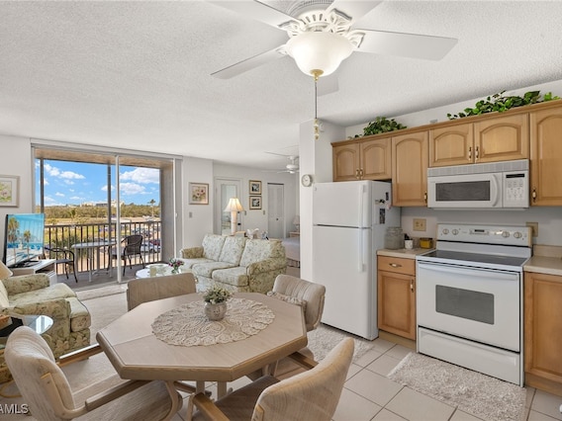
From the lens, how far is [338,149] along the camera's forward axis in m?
3.67

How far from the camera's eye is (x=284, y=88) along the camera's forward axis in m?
2.54

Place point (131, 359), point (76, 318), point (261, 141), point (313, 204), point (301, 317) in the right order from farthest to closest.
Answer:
1. point (261, 141)
2. point (313, 204)
3. point (76, 318)
4. point (301, 317)
5. point (131, 359)

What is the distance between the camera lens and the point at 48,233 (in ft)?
17.4

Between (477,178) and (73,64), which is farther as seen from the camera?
(477,178)

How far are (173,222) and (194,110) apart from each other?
3423mm

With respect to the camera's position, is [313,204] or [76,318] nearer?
[76,318]

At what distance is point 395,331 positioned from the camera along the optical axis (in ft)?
9.58

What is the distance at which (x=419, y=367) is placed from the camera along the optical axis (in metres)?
2.50

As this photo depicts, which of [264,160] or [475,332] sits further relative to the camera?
[264,160]

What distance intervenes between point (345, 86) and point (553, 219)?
2.14 metres

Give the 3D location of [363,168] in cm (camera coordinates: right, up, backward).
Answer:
(97, 50, -343)

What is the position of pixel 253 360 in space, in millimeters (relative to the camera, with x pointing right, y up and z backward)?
(-115, -631, -1215)

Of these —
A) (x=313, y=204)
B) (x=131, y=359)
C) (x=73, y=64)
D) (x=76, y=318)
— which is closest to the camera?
(x=131, y=359)

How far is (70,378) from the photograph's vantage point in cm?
231

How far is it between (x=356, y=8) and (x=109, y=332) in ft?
6.27

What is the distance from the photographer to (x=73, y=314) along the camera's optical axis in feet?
8.52

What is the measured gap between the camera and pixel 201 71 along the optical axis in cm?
220

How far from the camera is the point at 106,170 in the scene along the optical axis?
18.1 feet

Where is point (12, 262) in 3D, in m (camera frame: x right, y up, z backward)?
(-3.29, -0.64, -3.49)

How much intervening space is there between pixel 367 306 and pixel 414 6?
2.51 m

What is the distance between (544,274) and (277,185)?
679 centimetres

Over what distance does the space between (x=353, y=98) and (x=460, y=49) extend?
39.3 inches
